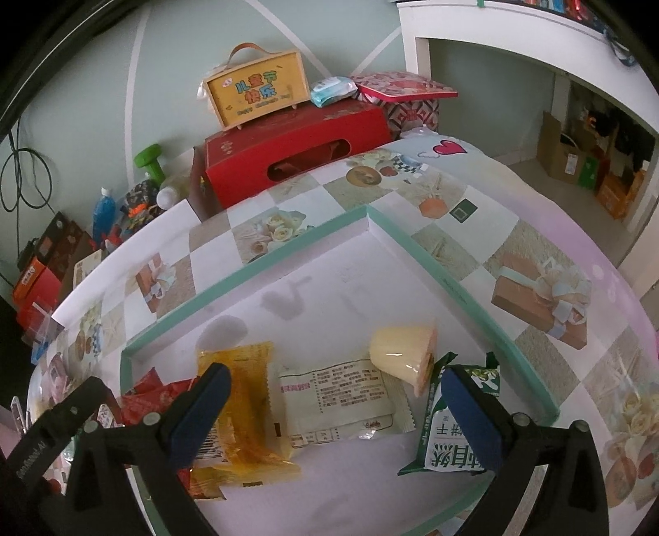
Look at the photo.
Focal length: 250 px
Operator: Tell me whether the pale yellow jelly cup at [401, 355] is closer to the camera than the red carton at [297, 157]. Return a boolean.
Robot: True
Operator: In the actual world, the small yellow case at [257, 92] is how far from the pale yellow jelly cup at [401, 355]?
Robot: 54.1 centimeters
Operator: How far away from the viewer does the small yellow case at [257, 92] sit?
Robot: 38.3 centimeters
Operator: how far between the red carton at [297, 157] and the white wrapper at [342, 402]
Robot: 38.1 centimeters
